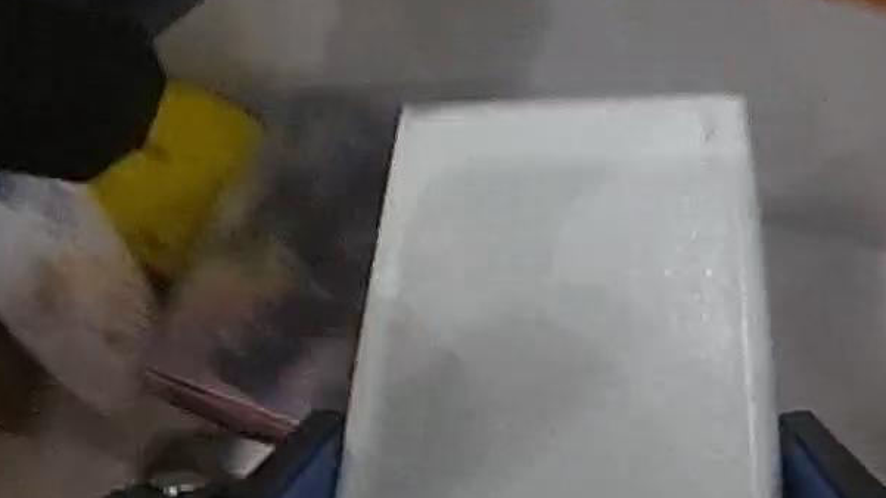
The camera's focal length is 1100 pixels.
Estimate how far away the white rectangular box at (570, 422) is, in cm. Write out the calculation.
Physical size: about 4.8 cm
Edges: (347, 434), (774, 413)
Apparent size = sqrt((774 - 347)^2 + (434 - 413)^2) = 428 px
Distance = focal length * physical size / apparent size = 1100 * 4.8 / 428 = 12.3 cm
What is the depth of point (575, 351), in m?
0.124
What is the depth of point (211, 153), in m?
0.277
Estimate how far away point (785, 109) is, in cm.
25.0
